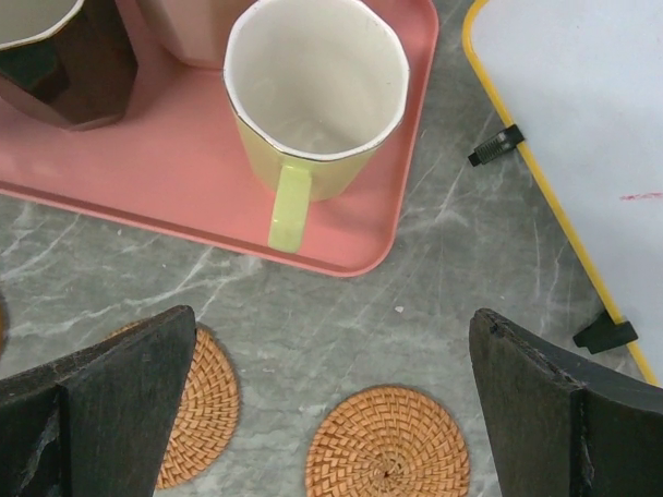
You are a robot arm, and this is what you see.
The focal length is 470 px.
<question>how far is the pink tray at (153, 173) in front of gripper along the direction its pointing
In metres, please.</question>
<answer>0.154</answer>
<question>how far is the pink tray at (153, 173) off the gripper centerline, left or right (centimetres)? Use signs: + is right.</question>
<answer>-12.1</answer>
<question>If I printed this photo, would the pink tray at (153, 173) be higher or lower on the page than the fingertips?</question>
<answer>higher</answer>
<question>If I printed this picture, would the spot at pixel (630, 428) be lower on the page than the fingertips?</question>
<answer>yes</answer>
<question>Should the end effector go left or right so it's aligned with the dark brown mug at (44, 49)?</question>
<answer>left</answer>
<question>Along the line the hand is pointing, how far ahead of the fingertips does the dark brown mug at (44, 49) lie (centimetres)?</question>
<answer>11.3</answer>
